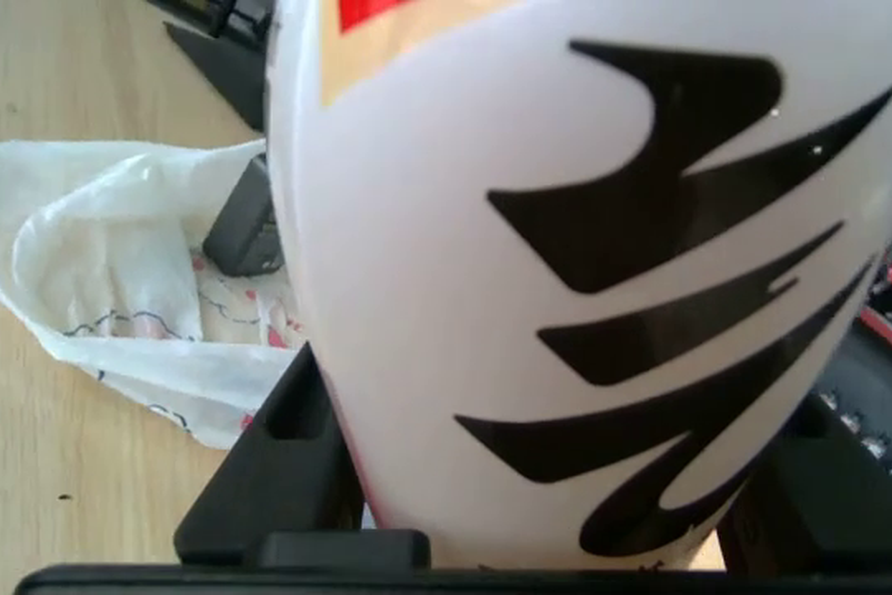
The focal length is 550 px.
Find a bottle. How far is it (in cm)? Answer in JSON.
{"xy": [623, 281], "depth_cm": 5.2}
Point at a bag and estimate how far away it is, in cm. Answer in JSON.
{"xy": [94, 281], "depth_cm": 34.0}
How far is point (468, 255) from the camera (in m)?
0.051
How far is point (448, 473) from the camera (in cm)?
6.7
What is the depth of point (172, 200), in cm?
41.6
